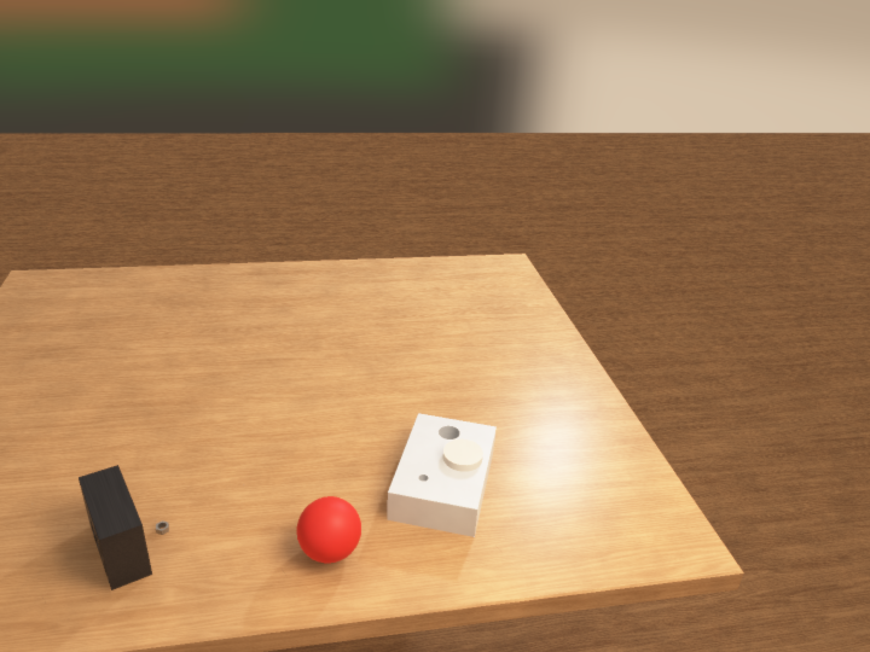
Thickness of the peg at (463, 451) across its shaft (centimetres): 4.6
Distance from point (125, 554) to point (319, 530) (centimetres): 18.7
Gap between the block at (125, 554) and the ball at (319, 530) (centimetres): 14.5
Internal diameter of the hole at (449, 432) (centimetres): 2.7
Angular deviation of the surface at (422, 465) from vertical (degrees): 90
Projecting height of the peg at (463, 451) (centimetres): 1.0
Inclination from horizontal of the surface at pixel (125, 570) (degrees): 90
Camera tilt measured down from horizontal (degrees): 30
